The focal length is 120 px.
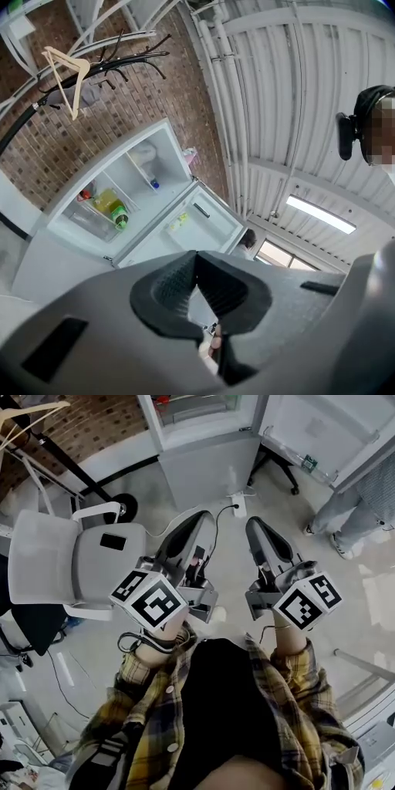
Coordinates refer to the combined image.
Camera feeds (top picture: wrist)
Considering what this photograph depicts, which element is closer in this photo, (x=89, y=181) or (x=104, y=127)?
(x=89, y=181)

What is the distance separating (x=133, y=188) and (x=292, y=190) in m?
2.44

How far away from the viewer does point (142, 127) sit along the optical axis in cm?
60.8

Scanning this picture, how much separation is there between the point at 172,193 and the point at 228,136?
50.04 inches

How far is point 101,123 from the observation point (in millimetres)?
652

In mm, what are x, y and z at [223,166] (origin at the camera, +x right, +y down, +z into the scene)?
(468, -566, 2040)

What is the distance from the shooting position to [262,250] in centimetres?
295.7

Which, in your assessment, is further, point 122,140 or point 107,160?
point 122,140

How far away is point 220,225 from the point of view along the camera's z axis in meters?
0.72

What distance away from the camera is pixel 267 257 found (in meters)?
2.79

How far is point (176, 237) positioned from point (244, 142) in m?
1.45

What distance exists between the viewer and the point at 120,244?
25.57 inches

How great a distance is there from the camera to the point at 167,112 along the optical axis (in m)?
0.98

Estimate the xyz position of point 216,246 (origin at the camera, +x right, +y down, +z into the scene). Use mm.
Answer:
(115, 298, 671)

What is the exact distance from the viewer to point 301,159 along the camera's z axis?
1.29 metres

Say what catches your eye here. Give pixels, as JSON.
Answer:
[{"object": "brick wall", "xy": [35, 146]}]

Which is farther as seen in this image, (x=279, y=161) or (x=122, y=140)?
(x=279, y=161)

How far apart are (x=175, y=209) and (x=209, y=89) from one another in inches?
59.35
